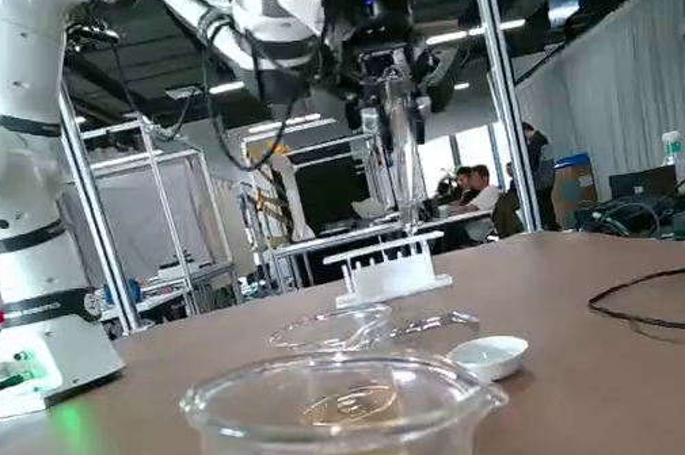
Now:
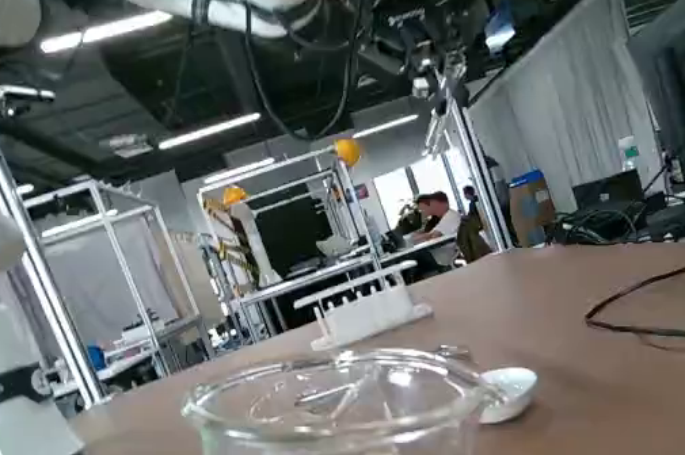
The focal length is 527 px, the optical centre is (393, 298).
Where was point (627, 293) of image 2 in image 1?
[632, 284]
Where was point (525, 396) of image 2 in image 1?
[514, 361]
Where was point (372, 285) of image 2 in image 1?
[399, 250]
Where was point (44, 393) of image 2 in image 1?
[93, 314]
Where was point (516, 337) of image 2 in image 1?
[522, 313]
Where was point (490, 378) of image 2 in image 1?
[487, 343]
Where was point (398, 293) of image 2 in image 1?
[422, 261]
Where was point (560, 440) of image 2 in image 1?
[536, 400]
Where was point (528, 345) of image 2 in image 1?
[531, 321]
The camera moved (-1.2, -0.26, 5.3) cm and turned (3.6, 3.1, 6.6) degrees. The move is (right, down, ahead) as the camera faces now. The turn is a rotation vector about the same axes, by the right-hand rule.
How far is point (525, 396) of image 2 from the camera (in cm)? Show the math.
Same point in image 1: (514, 361)
Lens distortion: small
Without the rotation = (514, 361) rotated by (-3.6, -3.1, -6.6) degrees = (494, 381)
Shift in x = 494 - 525 = -31 px
Pixels from centre = 494 - 393 = 101 px
Depth = (focal length * move right - pixels from centre * move ahead) / shift = (527 * (-1.2) - 101 * 5.3) / (-31) = (-632.4 - 535.3) / (-31) = -1167.7 / (-31) = 37.7 cm
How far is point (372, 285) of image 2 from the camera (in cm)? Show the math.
Same point in image 1: (399, 250)
Lens distortion: small
Without the rotation = (399, 250) rotated by (-3.6, -3.1, -6.6) degrees = (367, 284)
Shift in x = 367 - 372 = -5 px, too small to triangulate
Estimated depth ~ 97.4 cm
